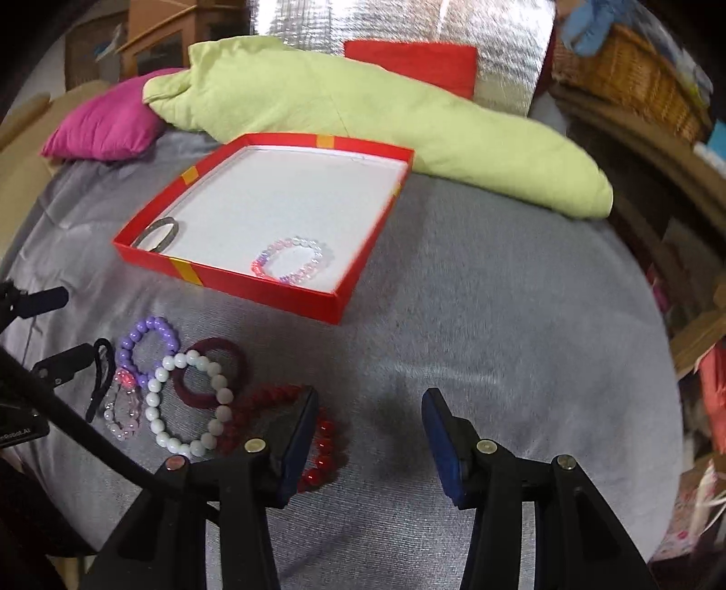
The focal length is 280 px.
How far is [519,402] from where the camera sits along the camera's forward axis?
0.525ft

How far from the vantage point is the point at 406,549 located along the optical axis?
4.25 inches

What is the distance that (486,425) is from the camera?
15.0 centimetres

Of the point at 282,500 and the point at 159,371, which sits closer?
the point at 282,500

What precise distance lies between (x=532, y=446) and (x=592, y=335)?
0.458 ft

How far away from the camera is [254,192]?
0.892 ft

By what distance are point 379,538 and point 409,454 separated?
1.99 inches

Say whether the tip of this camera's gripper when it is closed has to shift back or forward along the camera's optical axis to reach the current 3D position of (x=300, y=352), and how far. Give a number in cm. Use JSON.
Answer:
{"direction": "forward", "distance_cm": 4.0}

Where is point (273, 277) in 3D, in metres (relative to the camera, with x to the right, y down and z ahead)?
(-0.070, -0.032, 0.197)

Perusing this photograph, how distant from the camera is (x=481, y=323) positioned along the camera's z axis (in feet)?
0.641

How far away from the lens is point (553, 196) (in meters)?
0.302

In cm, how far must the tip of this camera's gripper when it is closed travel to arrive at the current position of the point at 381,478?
4.7

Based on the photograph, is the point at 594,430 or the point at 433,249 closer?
the point at 594,430

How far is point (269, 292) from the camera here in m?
0.172

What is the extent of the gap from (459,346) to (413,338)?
33 mm

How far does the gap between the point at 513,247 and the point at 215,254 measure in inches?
11.48

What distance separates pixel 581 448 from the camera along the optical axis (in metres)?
0.139

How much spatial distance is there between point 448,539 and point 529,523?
5.3 cm

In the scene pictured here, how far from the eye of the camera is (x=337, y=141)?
323 millimetres

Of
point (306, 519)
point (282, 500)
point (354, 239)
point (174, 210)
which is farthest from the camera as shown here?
point (174, 210)

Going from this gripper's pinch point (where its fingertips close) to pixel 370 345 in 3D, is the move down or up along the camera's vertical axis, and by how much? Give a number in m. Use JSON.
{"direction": "up", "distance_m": 0.021}

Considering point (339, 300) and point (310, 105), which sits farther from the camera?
point (310, 105)

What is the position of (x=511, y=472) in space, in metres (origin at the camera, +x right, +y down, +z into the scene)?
(0.041, 0.043, 0.063)

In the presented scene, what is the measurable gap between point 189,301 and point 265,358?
0.088 m

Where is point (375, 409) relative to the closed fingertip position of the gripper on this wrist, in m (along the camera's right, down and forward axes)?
(0.003, 0.014, 0.023)

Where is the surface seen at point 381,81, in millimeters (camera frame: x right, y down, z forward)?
(20, -339, 287)

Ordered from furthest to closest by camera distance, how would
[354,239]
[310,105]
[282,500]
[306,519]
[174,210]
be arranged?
[310,105], [174,210], [354,239], [306,519], [282,500]
